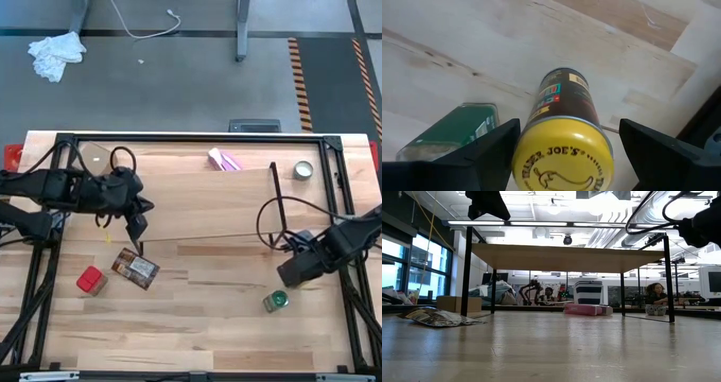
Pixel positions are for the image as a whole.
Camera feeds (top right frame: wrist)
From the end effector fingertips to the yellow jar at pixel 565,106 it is 2.3 cm.
